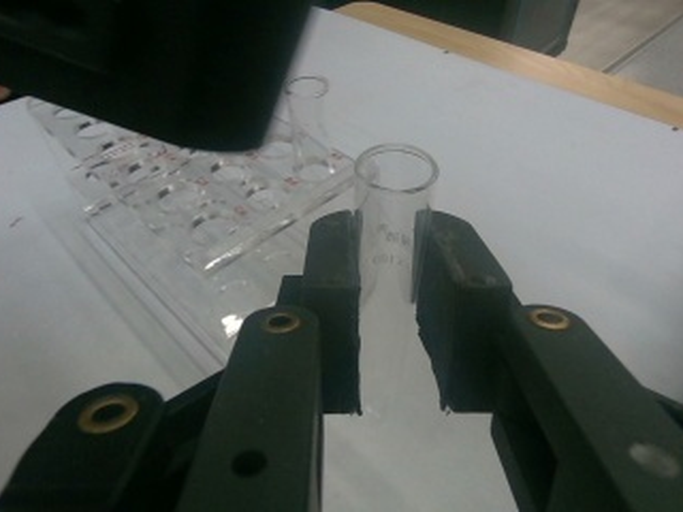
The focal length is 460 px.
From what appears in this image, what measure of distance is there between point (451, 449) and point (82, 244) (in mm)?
219

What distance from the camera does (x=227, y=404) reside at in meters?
0.057

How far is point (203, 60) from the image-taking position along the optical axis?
0.047 metres

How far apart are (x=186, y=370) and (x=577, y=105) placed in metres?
0.334

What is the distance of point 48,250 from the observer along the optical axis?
25.7 cm

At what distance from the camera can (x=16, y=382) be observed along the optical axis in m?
0.202

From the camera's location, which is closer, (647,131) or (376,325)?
(376,325)

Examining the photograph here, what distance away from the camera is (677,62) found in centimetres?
193.2

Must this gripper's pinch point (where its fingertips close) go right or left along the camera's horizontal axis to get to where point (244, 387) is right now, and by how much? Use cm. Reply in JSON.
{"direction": "left", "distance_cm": 2.4}

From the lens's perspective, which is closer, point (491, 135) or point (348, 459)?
point (348, 459)

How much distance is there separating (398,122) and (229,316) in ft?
0.646

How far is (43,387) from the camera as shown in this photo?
0.655ft

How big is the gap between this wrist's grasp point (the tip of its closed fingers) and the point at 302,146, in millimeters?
88

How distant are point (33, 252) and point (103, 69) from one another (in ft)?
0.833

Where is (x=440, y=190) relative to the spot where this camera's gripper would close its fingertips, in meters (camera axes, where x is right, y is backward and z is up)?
(0.049, -0.172, 0.049)

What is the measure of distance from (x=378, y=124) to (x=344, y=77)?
0.078 m

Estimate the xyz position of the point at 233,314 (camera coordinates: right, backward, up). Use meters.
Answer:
(-0.051, -0.219, -0.028)

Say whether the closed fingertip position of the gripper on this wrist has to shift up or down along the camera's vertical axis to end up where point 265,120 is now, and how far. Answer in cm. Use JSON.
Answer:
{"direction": "up", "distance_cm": 2.4}

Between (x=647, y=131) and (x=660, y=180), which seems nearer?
(x=660, y=180)

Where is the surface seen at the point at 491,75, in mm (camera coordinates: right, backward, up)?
(128, -389, 153)

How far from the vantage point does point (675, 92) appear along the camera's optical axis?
1757mm

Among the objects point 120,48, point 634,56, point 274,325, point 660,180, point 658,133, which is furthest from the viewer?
point 634,56

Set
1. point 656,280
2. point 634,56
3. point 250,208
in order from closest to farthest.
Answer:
point 250,208, point 656,280, point 634,56

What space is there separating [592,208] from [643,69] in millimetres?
2111

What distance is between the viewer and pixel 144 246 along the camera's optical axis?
0.256 m

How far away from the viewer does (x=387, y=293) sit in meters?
0.090

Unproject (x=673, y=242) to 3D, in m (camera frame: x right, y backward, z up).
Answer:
(0.183, -0.249, 0.008)
